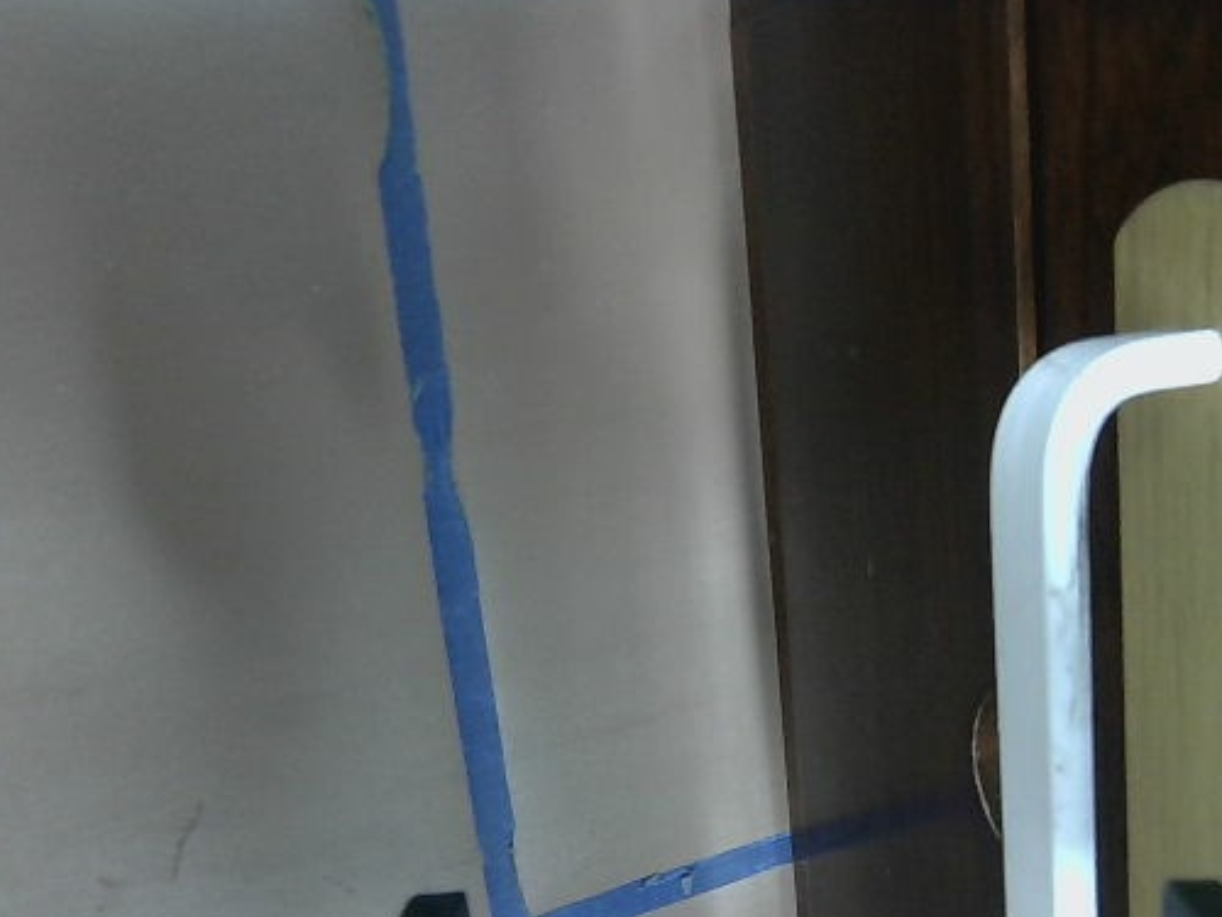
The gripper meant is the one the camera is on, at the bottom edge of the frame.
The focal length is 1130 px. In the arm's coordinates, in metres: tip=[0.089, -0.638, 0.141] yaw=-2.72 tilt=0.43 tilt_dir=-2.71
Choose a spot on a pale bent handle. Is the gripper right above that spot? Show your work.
Pale bent handle: at (1061, 725)
Spot straight below the gripper: (537, 680)
Offset right in the image ≈ 0.033 m
Offset up in the image ≈ 0.026 m (as if seen from straight overhead; perspective puts the point's pixel below the landing spot)
Image right, in the arm's axes = (cos(yaw), sin(yaw)) = (cos(-2.72), sin(-2.72)) = (-0.912, -0.409)
Image up, in the arm's axes = (-sin(yaw), cos(yaw)) = (0.409, -0.912)
Move = offset right × image right + offset up × image up = 0.033 × (-0.912, -0.409) + 0.026 × (0.409, -0.912) = (-0.019, -0.037) m
Goal = tip + move = (0.089, -0.638) + (-0.019, -0.037) = (0.070, -0.675) m
Length of the move = √((-0.019)² + (-0.037)²) = 0.042 m
Lined up (within 0.02 m)? 0.042 ≥ 0.02, so no
